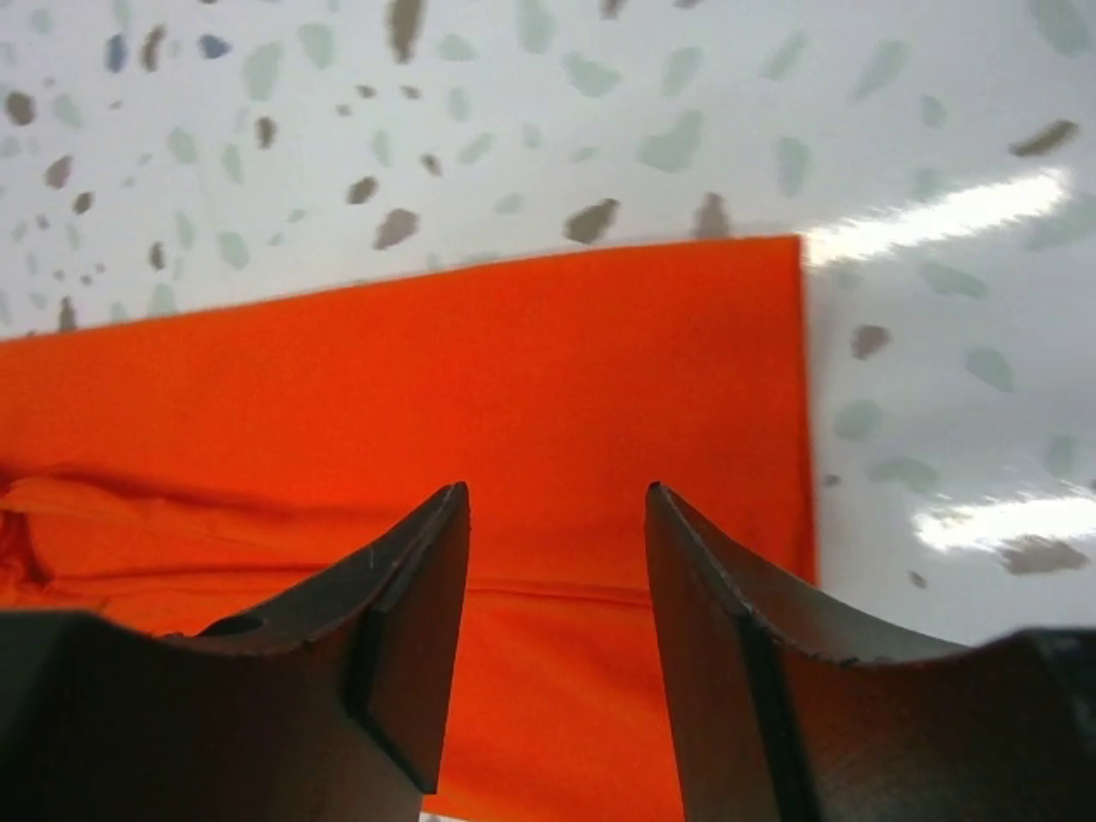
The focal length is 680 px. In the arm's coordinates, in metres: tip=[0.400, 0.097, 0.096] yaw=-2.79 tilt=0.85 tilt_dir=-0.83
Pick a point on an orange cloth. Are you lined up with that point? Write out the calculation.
Orange cloth: pixel (196, 461)
Going straight down, the gripper lands at: (650, 454)
Offset right in the image ~ -0.208 m
Offset up in the image ~ -0.015 m
Image right, in the arm's axes = (cos(yaw), sin(yaw)) = (cos(-2.79), sin(-2.79)) = (-0.939, -0.344)
Image up, in the arm's axes = (-sin(yaw), cos(yaw)) = (0.344, -0.939)
Move = offset right * image right + offset up * image up = -0.208 * (-0.939, -0.344) + (-0.015) * (0.344, -0.939) = (0.190, 0.086) m
New position = tip + move = (0.400, 0.097) + (0.190, 0.086) = (0.590, 0.183) m
Distance to move = sqrt(0.190**2 + 0.086**2) = 0.209 m
Lined up (within 0.02 m)? 0.209 >= 0.02, so no
